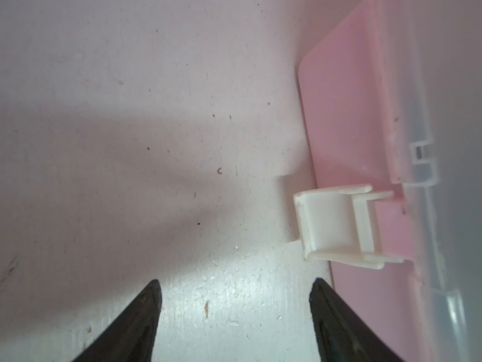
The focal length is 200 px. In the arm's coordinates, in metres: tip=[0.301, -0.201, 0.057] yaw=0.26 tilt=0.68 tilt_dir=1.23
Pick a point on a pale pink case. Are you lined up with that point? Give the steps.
Pale pink case: at (350, 125)
Going straight down, the gripper lands at: (203, 263)
Error right in the picture ≈ 0.089 m
Error up in the picture ≈ 0.087 m
Picture right, in the arm's axes = (cos(yaw), sin(yaw)) = (cos(0.26), sin(0.26)) = (0.966, 0.257)
Picture up, in the arm's axes = (-sin(yaw), cos(yaw)) = (-0.257, 0.966)
Move = error right × picture right + error up × picture up = 0.089 × (0.966, 0.257) + 0.087 × (-0.257, 0.966) = (0.064, 0.107) m
Target = tip + move = (0.301, -0.201) + (0.064, 0.107) = (0.365, -0.094) m
Length of the move = √(0.064² + 0.107²) = 0.125 m
Lined up (within 0.02 m)? 0.125 ≥ 0.02, so no
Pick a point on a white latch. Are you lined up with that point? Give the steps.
White latch: at (331, 222)
Going straight down, the gripper lands at: (203, 263)
Error right in the picture ≈ 0.088 m
Error up in the picture ≈ 0.024 m
Picture right, in the arm's axes = (cos(yaw), sin(yaw)) = (cos(0.26), sin(0.26)) = (0.966, 0.257)
Picture up, in the arm's axes = (-sin(yaw), cos(yaw)) = (-0.257, 0.966)
Move = error right × picture right + error up × picture up = 0.088 × (0.966, 0.257) + 0.024 × (-0.257, 0.966) = (0.079, 0.046) m
Target = tip + move = (0.301, -0.201) + (0.079, 0.046) = (0.380, -0.155) m
Length of the move = √(0.079² + 0.046²) = 0.091 m
Lined up (within 0.02 m)? 0.091 ≥ 0.02, so no
